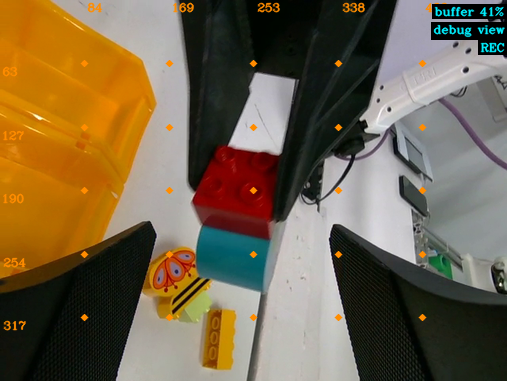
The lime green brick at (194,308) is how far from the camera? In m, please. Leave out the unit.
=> 0.340
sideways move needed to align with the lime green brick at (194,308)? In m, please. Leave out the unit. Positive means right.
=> -0.059
